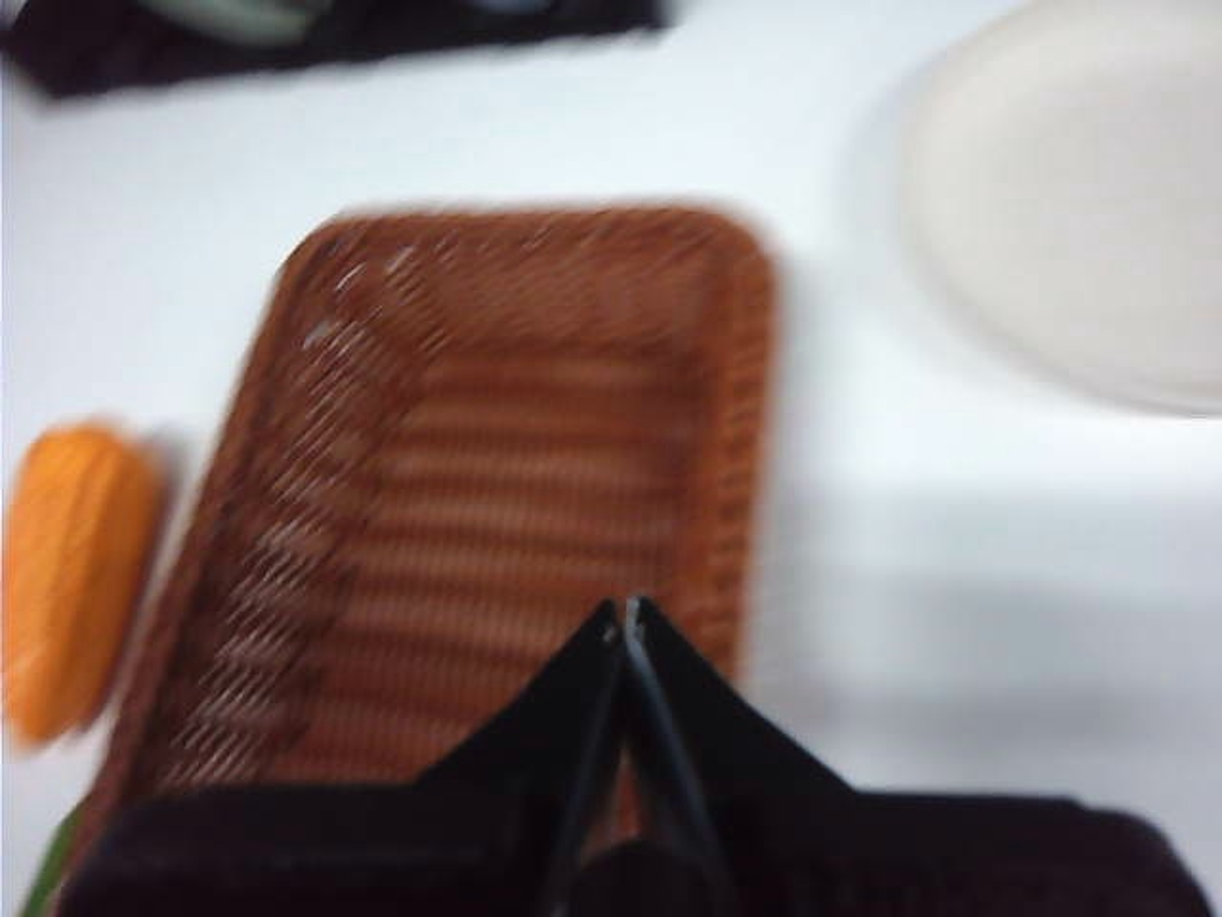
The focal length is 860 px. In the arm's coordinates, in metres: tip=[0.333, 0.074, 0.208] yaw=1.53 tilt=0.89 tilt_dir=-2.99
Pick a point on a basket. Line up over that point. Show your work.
Basket: at (480, 518)
Where the gripper would land: (748, 811)
Offset right in the picture ≈ -0.102 m
Offset up in the picture ≈ 0.111 m
Picture right, in the arm's axes = (cos(yaw), sin(yaw)) = (cos(1.53), sin(1.53)) = (0.041, 0.999)
Picture up, in the arm's axes = (-sin(yaw), cos(yaw)) = (-0.999, 0.041)
Move = offset right × picture right + offset up × picture up = -0.102 × (0.041, 0.999) + 0.111 × (-0.999, 0.041) = (-0.115, -0.097) m
Target = tip + move = (0.333, 0.074) + (-0.115, -0.097) = (0.218, -0.023) m
Length of the move = √((-0.115)² + (-0.097)²) = 0.150 m
Lined up to begin with (within 0.02 m)? 0.150 ≥ 0.02, so no
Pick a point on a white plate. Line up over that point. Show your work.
White plate: at (1070, 201)
Where the gripper would land: (748, 811)
Offset right in the picture ≈ 0.137 m
Offset up in the picture ≈ 0.216 m
Picture right, in the arm's axes = (cos(yaw), sin(yaw)) = (cos(1.53), sin(1.53)) = (0.041, 0.999)
Picture up, in the arm's axes = (-sin(yaw), cos(yaw)) = (-0.999, 0.041)
Move = offset right × picture right + offset up × picture up = 0.137 × (0.041, 0.999) + 0.216 × (-0.999, 0.041) = (-0.210, 0.146) m
Target = tip + move = (0.333, 0.074) + (-0.210, 0.146) = (0.123, 0.220) m
Length of the move = √((-0.210)² + 0.146²) = 0.256 m
Lined up to begin with (within 0.02 m)? 0.256 ≥ 0.02, so no
